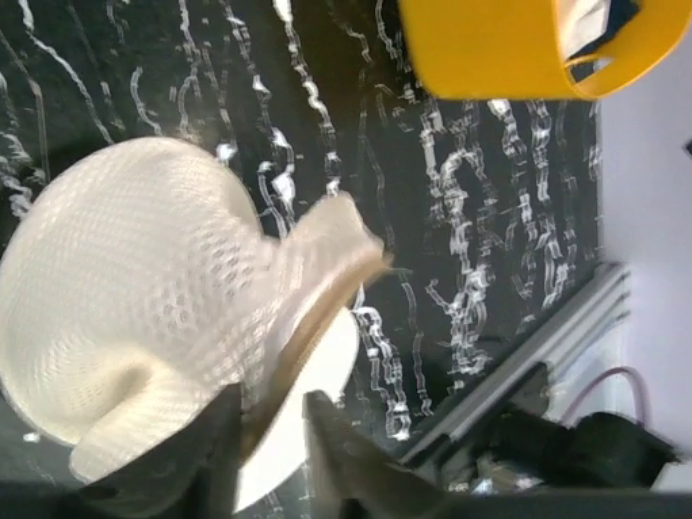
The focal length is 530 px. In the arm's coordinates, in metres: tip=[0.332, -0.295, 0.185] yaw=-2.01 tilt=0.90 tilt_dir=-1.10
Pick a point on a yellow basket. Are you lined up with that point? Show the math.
Yellow basket: at (474, 48)
Where the gripper would land if lowered vertically: (80, 313)
Gap right in the picture ≈ 0.226 m
Gap up in the picture ≈ 0.159 m
Picture right, in the arm's axes = (cos(yaw), sin(yaw)) = (cos(-2.01), sin(-2.01)) = (-0.425, -0.905)
Picture up, in the arm's axes = (-sin(yaw), cos(yaw)) = (0.905, -0.425)
Move = gap right * picture right + gap up * picture up = 0.226 * (-0.425, -0.905) + 0.159 * (0.905, -0.425) = (0.048, -0.272) m
Target = tip + move = (0.332, -0.295) + (0.048, -0.272) = (0.380, -0.567) m
Distance to move = sqrt(0.048^2 + (-0.272)^2) = 0.276 m
Lined up (within 0.02 m)? 0.276 >= 0.02, so no
